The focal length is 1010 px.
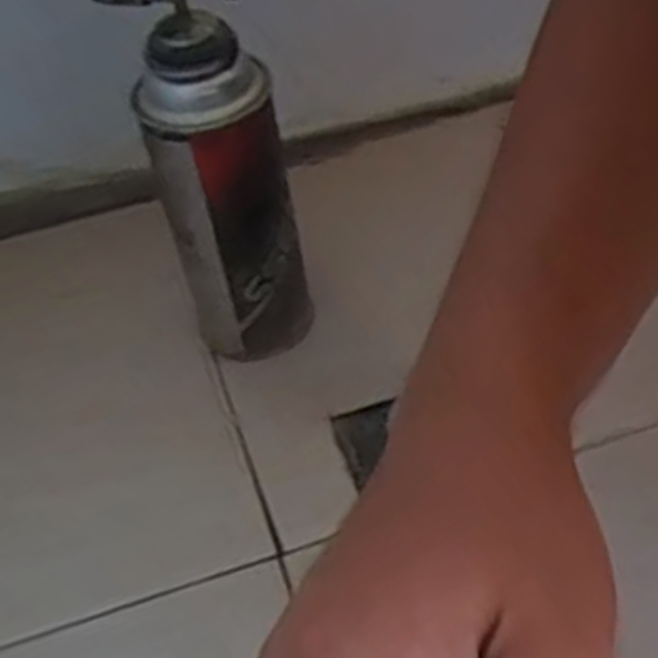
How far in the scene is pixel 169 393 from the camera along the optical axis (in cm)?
57.3

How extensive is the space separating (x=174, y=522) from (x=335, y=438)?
0.301 ft

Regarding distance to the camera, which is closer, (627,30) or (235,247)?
(627,30)

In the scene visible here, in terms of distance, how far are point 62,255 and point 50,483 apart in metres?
0.163

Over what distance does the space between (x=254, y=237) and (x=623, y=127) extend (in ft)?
0.731

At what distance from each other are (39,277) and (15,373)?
0.220 ft

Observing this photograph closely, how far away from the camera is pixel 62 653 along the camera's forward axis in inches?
17.85

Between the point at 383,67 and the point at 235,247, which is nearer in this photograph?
the point at 235,247

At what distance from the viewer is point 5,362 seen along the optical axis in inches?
23.59

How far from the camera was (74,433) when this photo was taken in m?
0.559

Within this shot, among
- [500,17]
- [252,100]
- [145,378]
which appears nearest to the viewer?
[252,100]

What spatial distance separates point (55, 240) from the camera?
646 millimetres

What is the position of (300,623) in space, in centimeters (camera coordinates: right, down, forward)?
(-0.6, 6.4, 21.8)

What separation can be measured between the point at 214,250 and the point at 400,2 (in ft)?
0.605

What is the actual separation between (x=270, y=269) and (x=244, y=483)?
0.363ft

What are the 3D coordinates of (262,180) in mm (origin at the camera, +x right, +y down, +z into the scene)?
(-31, -70, 478)

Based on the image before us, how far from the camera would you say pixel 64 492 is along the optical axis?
1.759ft

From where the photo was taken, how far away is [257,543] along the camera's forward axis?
48.2 cm

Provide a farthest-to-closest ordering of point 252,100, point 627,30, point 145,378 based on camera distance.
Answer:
1. point 145,378
2. point 252,100
3. point 627,30

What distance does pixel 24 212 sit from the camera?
25.48 inches

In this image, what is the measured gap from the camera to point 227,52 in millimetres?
445

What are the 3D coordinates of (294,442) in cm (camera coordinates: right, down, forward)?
(-1.8, 5.9, 52.0)

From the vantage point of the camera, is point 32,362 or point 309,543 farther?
point 32,362
